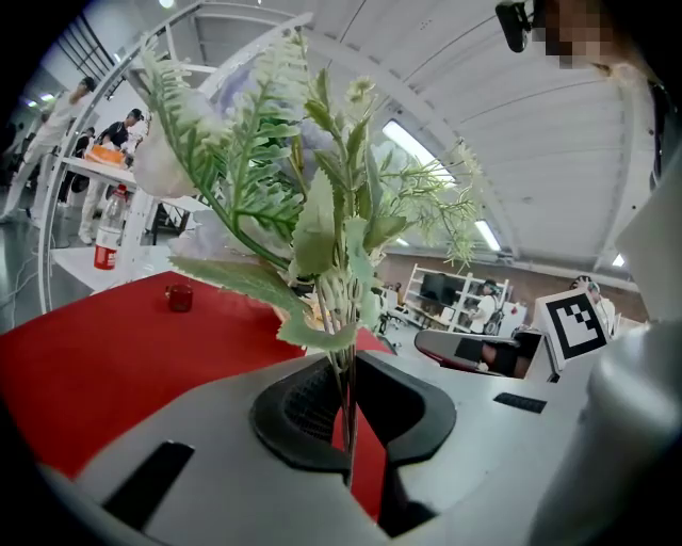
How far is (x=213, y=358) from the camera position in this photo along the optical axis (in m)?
0.203

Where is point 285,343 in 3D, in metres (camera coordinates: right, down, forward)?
(-0.140, 0.169, 0.347)

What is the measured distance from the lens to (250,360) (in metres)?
0.243

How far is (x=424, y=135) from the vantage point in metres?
1.371

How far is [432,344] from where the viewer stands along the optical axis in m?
0.156

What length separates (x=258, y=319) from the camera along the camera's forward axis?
0.407 m

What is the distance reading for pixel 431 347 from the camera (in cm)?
15.6

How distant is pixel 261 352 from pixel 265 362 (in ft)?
0.095

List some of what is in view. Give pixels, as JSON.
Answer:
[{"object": "small dark-red cup", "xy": [179, 298]}, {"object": "cloth", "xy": [96, 363]}]

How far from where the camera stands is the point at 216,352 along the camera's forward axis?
220 mm

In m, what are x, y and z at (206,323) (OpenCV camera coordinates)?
(-0.301, 0.112, 0.277)

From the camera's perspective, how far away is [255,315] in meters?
0.424
